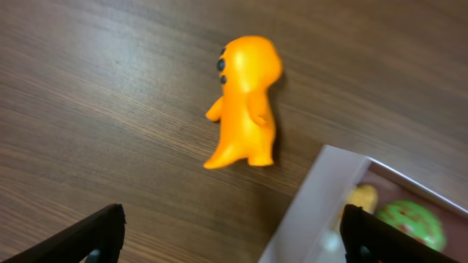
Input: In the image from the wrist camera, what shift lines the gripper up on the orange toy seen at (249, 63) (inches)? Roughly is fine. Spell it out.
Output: right: one inch, up: one inch
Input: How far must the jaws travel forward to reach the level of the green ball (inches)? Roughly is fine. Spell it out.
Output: five inches
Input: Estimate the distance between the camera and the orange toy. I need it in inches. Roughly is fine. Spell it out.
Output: nine inches
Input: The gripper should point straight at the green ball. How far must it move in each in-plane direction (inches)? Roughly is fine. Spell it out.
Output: right: eight inches, down: five inches
